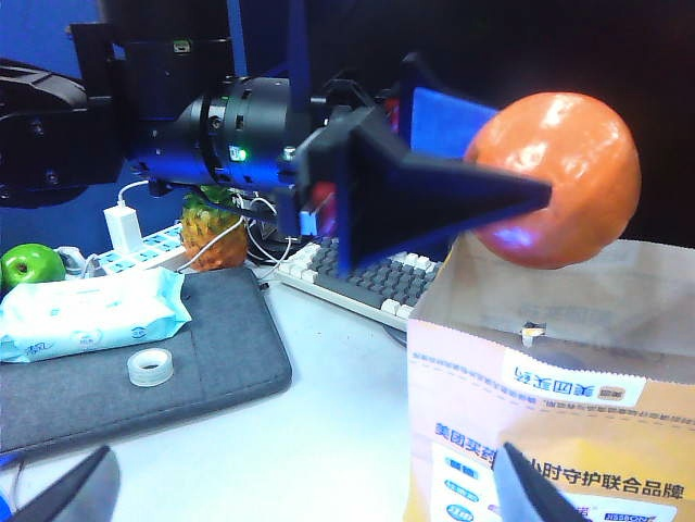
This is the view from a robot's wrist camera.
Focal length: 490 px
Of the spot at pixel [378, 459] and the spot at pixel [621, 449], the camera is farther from the spot at pixel [378, 459].
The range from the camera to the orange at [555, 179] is 20.3 cm.
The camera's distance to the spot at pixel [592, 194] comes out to 20.2 cm.
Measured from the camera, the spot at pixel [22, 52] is 63.7 cm away.
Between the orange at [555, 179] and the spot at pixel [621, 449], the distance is 12.1 cm.
